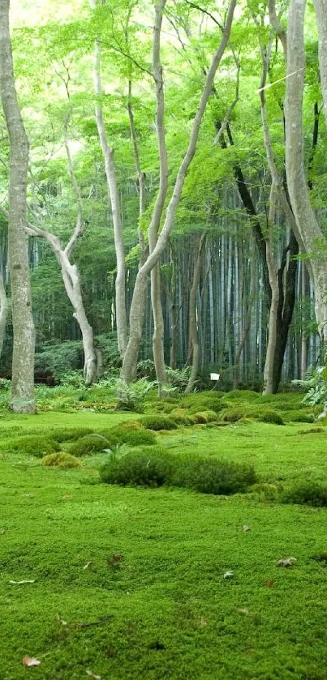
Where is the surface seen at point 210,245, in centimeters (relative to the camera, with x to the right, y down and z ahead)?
(130, -262, 1739)

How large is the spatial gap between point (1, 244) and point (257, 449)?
56.0 feet

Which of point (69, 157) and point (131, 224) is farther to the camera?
point (131, 224)

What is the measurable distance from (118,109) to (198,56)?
2.37 metres

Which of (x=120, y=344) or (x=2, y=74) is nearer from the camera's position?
(x=2, y=74)

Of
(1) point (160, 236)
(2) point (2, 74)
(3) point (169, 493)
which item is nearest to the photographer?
(3) point (169, 493)

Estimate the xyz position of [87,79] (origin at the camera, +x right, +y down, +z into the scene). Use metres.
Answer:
(-1.91, -6.52, 15.78)

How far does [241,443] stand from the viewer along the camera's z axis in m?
5.07

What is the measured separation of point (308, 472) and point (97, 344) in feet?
49.9

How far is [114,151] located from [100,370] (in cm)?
605

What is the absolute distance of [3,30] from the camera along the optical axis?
785cm

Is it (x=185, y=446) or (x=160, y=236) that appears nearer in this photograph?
(x=185, y=446)

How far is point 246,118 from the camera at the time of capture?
12.3m

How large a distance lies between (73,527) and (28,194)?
16782 mm

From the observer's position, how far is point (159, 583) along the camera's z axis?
211cm

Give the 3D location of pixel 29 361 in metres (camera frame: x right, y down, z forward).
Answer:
(-1.62, 0.27, 7.64)

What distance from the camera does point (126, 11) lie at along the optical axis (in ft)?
33.3

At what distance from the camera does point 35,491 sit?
3338 mm

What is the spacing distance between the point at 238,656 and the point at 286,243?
1516 centimetres

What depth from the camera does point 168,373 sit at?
1207 centimetres

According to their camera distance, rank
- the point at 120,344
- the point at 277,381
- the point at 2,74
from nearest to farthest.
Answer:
1. the point at 2,74
2. the point at 277,381
3. the point at 120,344

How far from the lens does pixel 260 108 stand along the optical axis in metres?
12.3

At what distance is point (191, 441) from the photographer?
5152mm
